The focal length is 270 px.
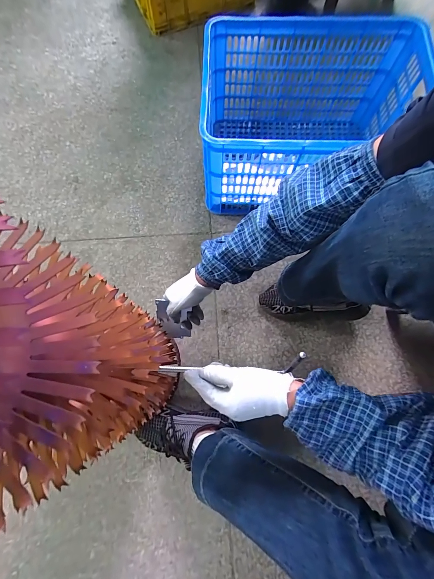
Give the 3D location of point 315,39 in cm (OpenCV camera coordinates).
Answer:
(22.8, -58.1, 64.6)

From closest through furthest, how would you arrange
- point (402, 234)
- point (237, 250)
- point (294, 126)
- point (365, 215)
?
point (402, 234) → point (365, 215) → point (237, 250) → point (294, 126)

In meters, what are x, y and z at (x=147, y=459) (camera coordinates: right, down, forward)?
(-0.153, 0.373, 0.593)

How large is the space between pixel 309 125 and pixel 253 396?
84.3 centimetres

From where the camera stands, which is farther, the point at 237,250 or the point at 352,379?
the point at 352,379

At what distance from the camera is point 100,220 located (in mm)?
761

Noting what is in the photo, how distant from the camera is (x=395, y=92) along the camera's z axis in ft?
2.279

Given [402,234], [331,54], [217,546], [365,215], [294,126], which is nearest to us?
[402,234]

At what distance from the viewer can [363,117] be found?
808 millimetres

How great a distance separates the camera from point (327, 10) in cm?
98.9

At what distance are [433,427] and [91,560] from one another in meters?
0.670

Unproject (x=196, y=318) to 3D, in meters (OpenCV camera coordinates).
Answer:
(-0.041, 0.058, 0.538)

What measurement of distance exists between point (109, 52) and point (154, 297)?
92.1 centimetres

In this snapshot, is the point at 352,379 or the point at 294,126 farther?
the point at 294,126

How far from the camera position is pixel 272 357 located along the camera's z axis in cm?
65.7

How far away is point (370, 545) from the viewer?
26.8 centimetres

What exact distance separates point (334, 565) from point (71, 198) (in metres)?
0.912

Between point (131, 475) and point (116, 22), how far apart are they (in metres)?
1.443

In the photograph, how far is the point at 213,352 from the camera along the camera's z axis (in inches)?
25.97

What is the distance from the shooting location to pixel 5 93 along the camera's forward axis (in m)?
0.889

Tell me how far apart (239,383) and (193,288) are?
185mm

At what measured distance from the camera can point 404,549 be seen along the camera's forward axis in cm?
25.4

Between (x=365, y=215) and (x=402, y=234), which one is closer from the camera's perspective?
(x=402, y=234)
